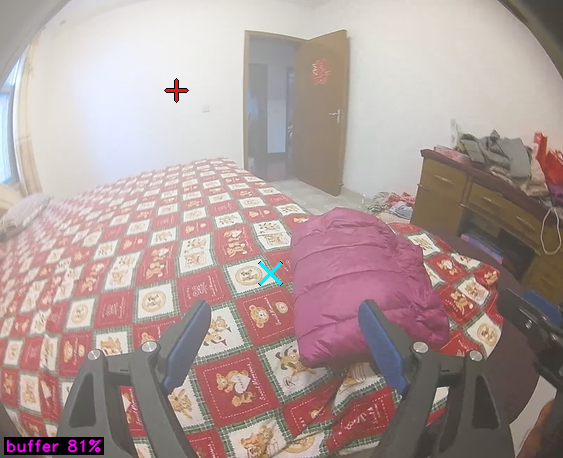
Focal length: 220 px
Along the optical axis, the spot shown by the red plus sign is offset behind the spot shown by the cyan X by 1.22 meters.
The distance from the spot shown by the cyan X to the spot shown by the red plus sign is 2.15 meters.
